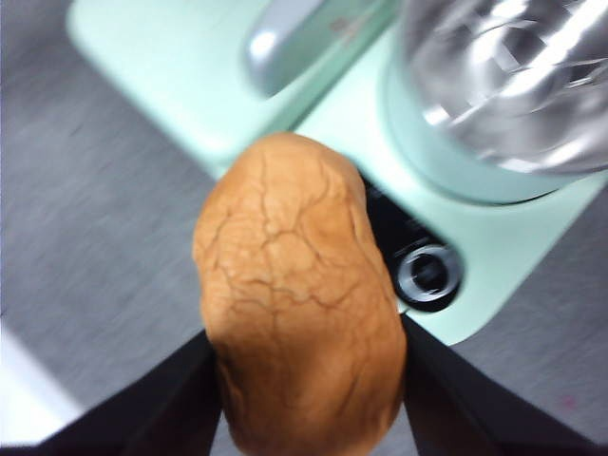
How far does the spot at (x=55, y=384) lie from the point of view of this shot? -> I'd say 0.343 metres.
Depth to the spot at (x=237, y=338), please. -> Roughly 0.096 metres from the viewpoint.
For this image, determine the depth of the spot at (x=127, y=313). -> It's about 0.347 metres away.
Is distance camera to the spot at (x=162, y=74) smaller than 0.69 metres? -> Yes.
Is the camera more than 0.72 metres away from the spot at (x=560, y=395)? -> No.
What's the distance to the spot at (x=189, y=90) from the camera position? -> About 0.274 metres.
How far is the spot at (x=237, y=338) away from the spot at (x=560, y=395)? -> Around 0.318 metres, point to point.
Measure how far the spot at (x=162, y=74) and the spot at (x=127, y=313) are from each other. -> That's roughly 0.190 metres.
